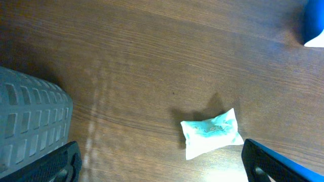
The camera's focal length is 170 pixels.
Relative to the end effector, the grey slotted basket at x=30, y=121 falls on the left.
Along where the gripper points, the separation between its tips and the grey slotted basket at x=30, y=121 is 10.5 cm.
